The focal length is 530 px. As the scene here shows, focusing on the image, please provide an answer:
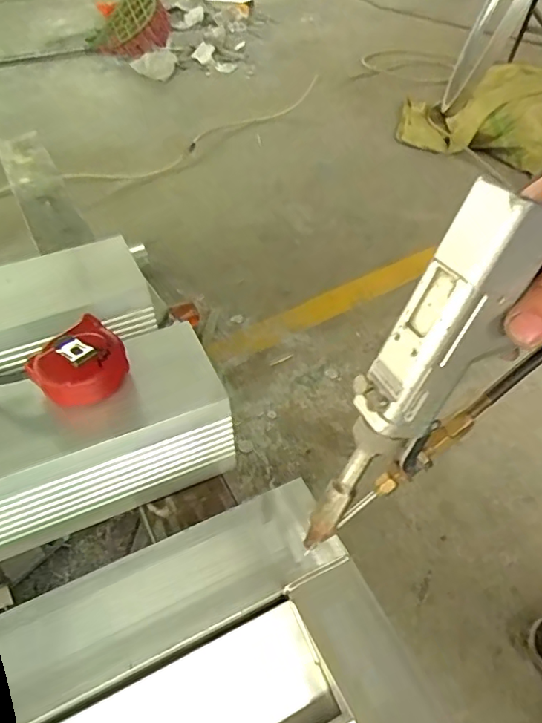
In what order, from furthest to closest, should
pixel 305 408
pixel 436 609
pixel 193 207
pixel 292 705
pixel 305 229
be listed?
pixel 193 207, pixel 305 229, pixel 305 408, pixel 436 609, pixel 292 705

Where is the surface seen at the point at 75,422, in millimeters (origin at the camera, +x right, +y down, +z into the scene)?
(-148, 46, 401)

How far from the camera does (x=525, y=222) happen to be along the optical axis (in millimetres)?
228

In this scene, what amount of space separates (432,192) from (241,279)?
741mm

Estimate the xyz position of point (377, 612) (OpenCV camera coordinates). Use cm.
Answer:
(6.8, 16.1, 34.1)

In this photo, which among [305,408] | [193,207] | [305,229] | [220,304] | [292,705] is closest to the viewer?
[292,705]

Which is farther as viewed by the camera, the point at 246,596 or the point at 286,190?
the point at 286,190

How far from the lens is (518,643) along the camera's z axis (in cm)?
80.7

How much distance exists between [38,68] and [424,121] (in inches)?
68.73

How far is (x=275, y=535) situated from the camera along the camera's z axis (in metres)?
0.374

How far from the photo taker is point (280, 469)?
1.007 metres

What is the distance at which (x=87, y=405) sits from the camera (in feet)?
1.336

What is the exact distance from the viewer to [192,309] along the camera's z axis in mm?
1251

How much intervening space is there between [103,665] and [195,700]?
0.060 m

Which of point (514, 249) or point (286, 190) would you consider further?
point (286, 190)

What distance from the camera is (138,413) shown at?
402 millimetres

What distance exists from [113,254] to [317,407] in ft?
2.194

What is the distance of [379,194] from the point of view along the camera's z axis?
1.694 meters

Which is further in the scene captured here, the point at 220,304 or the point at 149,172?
the point at 149,172

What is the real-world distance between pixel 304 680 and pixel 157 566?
0.388ft

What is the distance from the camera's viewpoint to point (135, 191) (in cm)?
172.8

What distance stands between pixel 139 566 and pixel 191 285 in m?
1.060

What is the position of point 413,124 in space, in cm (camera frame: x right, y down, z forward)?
(55.5, -92.6, 207.4)
